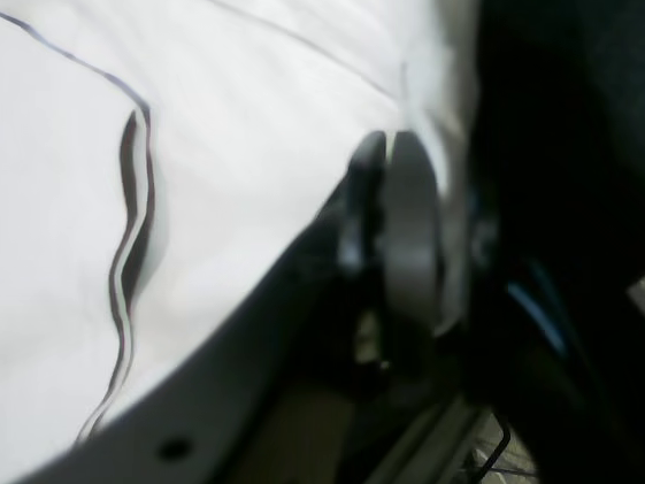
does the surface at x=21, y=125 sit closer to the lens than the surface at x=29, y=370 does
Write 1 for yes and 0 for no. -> 1
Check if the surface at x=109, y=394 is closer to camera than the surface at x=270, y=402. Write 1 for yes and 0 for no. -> 0
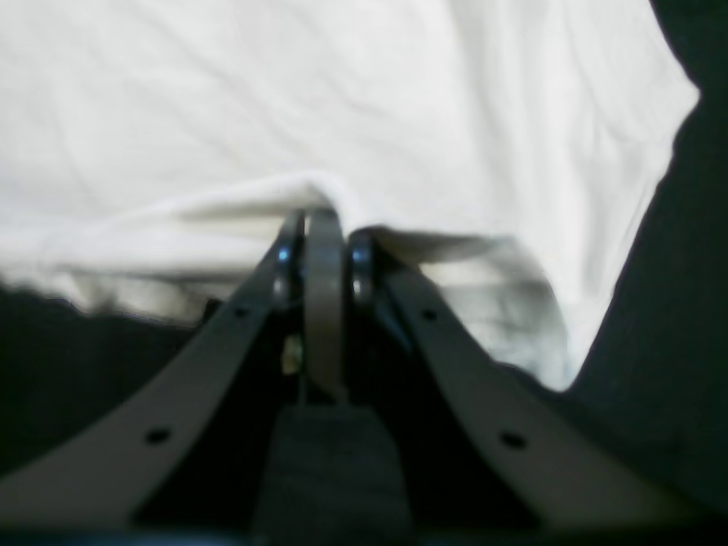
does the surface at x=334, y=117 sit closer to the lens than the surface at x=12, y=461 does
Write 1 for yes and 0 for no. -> 1
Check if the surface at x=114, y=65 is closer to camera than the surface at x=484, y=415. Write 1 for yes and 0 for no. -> 0
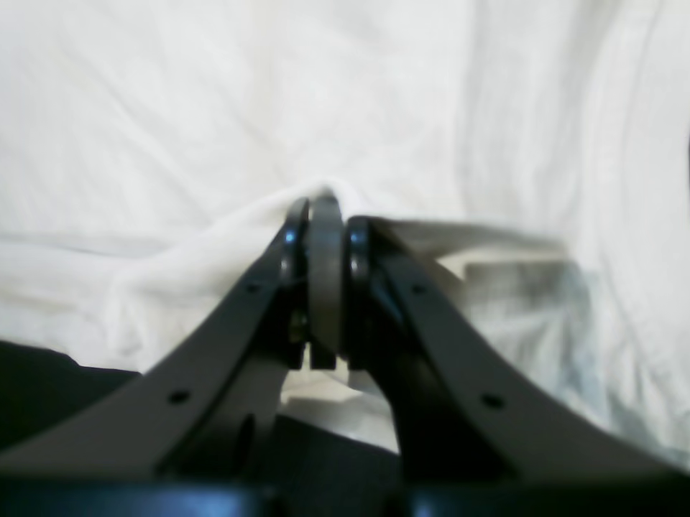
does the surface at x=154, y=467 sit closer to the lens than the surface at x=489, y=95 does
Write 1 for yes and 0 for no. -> 1
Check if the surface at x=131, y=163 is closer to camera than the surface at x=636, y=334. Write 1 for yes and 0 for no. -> 0
